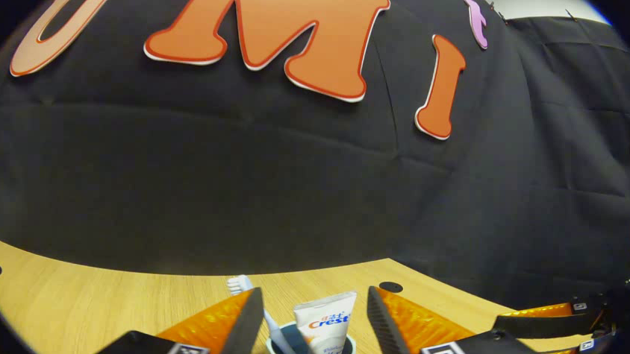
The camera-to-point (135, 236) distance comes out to thirty-one centimetres.
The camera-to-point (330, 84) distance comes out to forty centimetres.
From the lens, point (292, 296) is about forty-two centimetres away.
